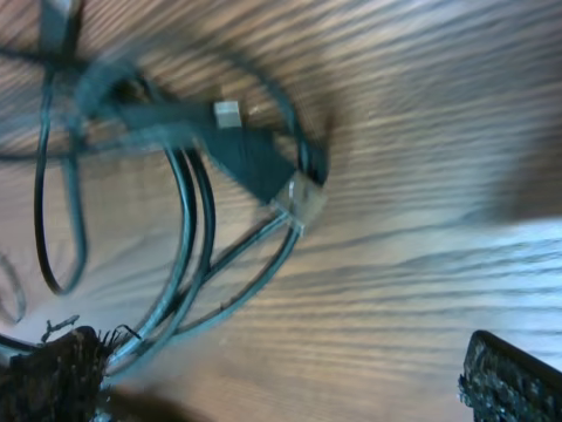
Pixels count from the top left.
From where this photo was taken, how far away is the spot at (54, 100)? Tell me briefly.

Estimated at 196 mm.

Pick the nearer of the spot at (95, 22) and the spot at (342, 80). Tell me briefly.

Should be the spot at (342, 80).

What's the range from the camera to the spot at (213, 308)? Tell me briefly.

223 mm from the camera.

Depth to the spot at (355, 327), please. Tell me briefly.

167 mm.

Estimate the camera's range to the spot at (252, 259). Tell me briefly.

180 mm, roughly.

